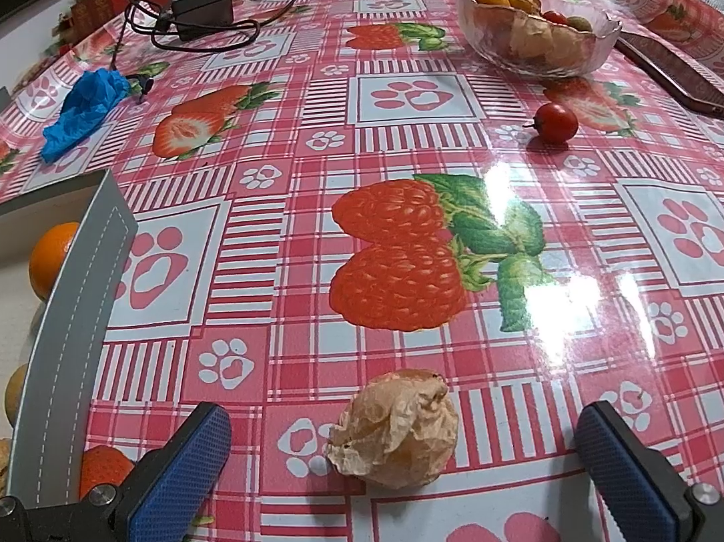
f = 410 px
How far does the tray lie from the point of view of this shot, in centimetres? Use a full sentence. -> In camera coordinates, the tray has a depth of 10.7 centimetres.
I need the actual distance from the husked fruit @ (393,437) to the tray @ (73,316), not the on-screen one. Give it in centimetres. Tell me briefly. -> The husked fruit and the tray are 11.5 centimetres apart.
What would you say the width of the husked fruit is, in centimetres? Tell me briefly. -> The husked fruit is approximately 2.8 centimetres in width.
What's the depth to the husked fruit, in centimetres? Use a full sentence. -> From the lens, the husked fruit is about 8.4 centimetres away.
